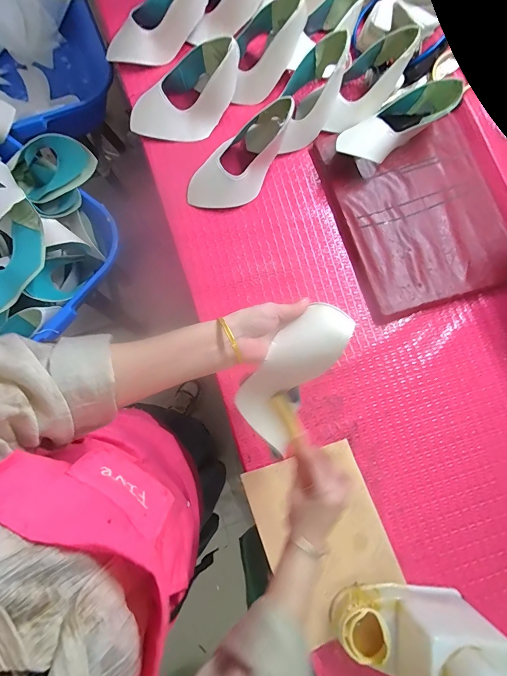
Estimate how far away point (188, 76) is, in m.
0.57
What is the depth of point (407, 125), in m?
0.57
